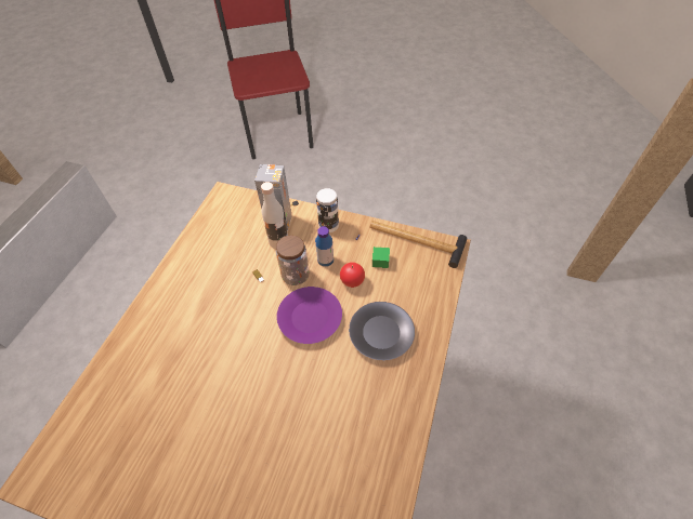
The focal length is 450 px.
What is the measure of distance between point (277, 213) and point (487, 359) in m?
1.310

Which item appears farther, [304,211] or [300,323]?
[304,211]

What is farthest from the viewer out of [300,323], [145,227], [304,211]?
[145,227]

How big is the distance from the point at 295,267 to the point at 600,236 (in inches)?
61.31

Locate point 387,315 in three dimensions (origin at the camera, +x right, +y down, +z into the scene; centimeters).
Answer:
(10.8, 14.9, 121.2)

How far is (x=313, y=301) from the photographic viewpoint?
124.4 cm

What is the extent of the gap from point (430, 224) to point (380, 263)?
1.341 meters

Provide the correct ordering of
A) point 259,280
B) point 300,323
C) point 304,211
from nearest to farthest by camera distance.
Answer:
1. point 300,323
2. point 259,280
3. point 304,211

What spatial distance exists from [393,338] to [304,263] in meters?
0.309

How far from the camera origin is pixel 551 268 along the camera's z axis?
7.772 feet

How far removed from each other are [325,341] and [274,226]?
35.3 centimetres

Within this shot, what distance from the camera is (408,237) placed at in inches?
53.31

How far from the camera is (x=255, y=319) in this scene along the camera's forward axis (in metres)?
1.218

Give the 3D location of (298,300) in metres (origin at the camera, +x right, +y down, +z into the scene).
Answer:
(-0.132, 0.111, 1.241)

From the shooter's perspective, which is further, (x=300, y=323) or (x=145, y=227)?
(x=145, y=227)

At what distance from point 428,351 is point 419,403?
13.7cm

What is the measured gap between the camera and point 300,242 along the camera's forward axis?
1.201m

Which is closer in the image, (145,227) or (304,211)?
(304,211)

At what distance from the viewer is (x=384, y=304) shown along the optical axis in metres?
1.221

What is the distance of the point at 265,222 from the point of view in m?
1.272

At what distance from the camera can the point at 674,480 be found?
1760 mm

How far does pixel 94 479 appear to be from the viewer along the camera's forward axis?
0.987 meters

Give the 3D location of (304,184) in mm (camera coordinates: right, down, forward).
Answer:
(-255, -460, 2774)
